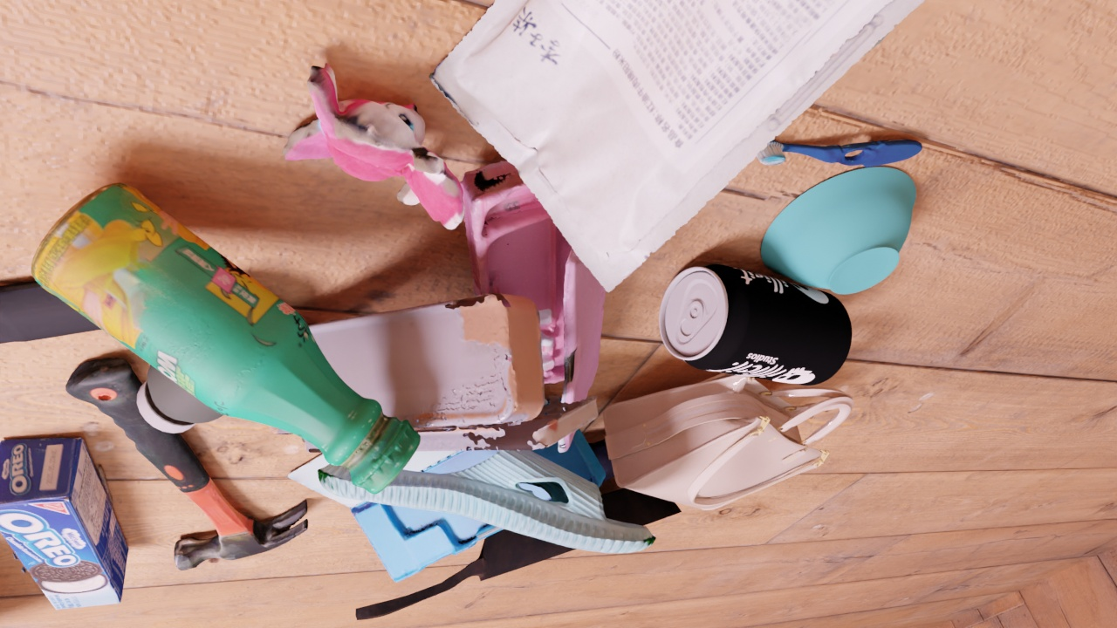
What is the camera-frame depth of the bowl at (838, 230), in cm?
59.9
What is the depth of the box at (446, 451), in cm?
74.1
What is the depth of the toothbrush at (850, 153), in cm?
53.2
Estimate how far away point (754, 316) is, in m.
0.589
